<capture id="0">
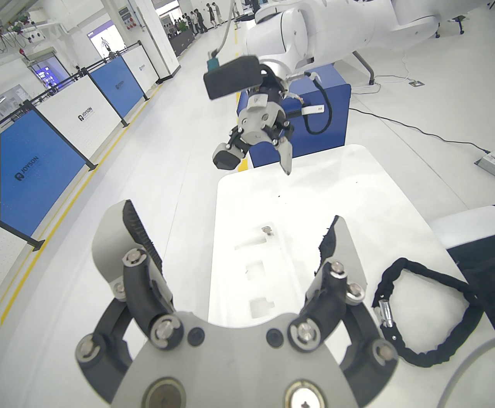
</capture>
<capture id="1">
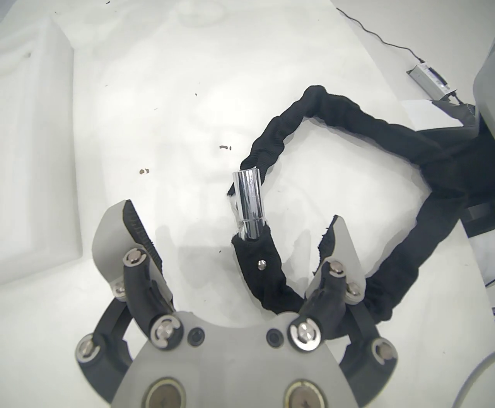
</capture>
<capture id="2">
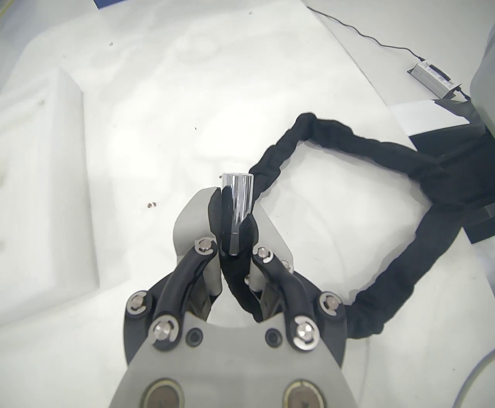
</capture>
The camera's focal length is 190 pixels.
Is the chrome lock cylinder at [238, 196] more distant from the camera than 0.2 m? No
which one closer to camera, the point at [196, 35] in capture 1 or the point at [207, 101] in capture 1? The point at [207, 101] in capture 1
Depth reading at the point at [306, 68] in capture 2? Around 0.25 m
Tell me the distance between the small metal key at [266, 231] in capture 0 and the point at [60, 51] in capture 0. Around 7.30 m
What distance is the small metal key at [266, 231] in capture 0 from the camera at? Around 0.54 m
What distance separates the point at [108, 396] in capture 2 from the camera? Around 0.13 m
